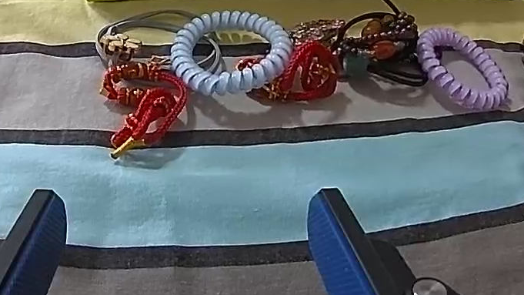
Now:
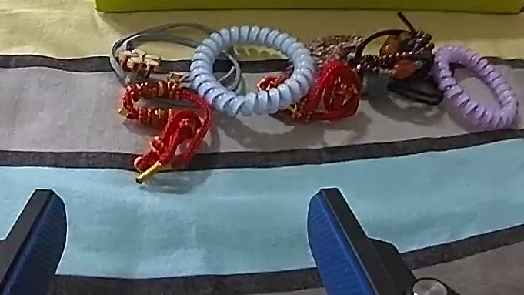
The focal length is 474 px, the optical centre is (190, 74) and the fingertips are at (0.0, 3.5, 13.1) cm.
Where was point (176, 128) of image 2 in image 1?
[150, 106]
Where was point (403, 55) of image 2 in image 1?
[382, 35]
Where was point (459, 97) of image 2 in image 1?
[443, 77]
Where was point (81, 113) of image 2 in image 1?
[64, 94]
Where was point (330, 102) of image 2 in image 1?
[307, 83]
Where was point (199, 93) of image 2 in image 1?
[177, 74]
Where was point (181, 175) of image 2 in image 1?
[156, 152]
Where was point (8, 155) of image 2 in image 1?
out of view
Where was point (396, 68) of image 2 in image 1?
[375, 49]
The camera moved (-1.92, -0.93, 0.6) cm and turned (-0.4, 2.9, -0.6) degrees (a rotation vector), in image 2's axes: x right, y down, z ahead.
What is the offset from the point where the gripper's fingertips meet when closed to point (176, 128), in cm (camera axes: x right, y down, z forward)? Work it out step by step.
In image 1: (150, 106)
Lens distortion: small
Corrected for the turn = (150, 106) rotated by (0.4, -2.9, 0.6) degrees = (125, 102)
Parallax in x = 125 - 176 = -51 px
Pixels from centre = 125 - 190 = -65 px
Depth = (focal length * move right - pixels from centre * move ahead) / parallax = (474 * (-1.92) - (-65) * 0.6) / (-51) = (-910.08 - (-39)) / (-51) = -871.08 / (-51) = 17.1 cm
Right of the camera = (x - centre x) * depth / focal length = (176 - 190) * 17.1 / 474 = -0.5 cm
Down from the camera = (y - centre y) * depth / focal length = (128 - 74) * 17.1 / 474 = 1.9 cm
Offset = (right, down, depth) - fingertips = (-0.5, 1.9, 17.1) - (0.0, 3.5, 13.1) = (-0.5, -1.6, 4.0) cm
Between the fingers? no
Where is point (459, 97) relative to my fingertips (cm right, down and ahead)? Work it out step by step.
In image 1: (443, 77)
Lens distortion: too large to triangulate
Depth by eye: about 19.4 cm
Right of the camera: about 12.5 cm
Down from the camera: about 1.1 cm
Offset = (right, down, depth) - fingertips = (12.5, 1.1, 19.4) - (0.0, 3.5, 13.1) = (12.5, -2.4, 6.3) cm
Between the fingers? no
